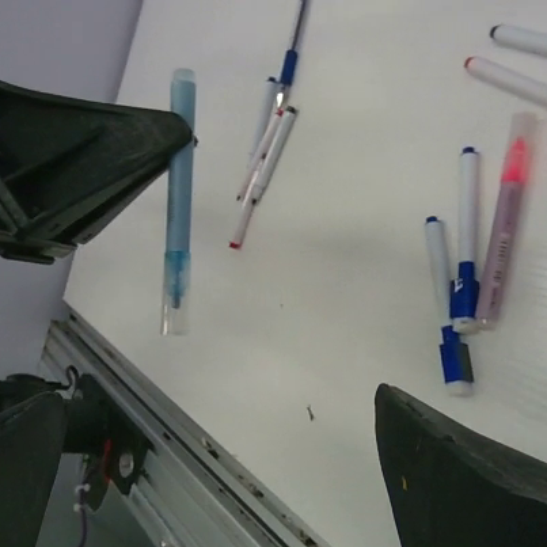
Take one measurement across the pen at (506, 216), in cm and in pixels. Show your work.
Physical span ≈ 12.1 cm
Edges: (485, 328), (526, 113)
Apparent span = √((526 - 485)² + (328 - 113)²) = 219 px
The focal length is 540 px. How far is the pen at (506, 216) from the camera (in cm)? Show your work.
Depth = focal length × physical span / apparent span = 540 × 12.1 / 219 = 29.8 cm
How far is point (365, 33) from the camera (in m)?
0.404
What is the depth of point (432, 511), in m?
0.104
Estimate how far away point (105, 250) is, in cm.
74.9
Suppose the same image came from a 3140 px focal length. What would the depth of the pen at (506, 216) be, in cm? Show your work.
Depth = focal length × physical span / apparent span = 3140 × 12.1 / 219 = 173.5 cm
